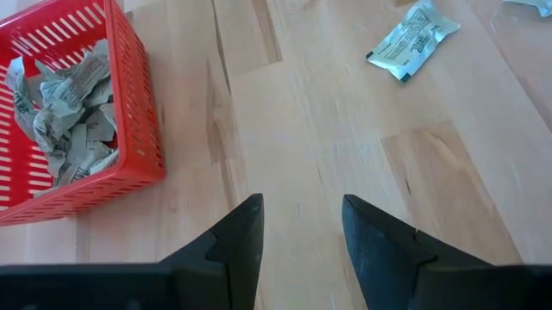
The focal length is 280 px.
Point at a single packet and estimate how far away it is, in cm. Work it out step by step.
Location: (412, 40)
Edges: (396, 25), (428, 57)
Size in the image = √((428 − 396)² + (57 − 25)²) = 45 px
True size ≈ 3.1 cm
Distance = focal length × true size ÷ size in the image = 280 × 3.1 ÷ 45 = 19.3 cm
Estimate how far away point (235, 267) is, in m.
0.062
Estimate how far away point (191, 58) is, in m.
0.224
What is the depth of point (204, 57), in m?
0.221
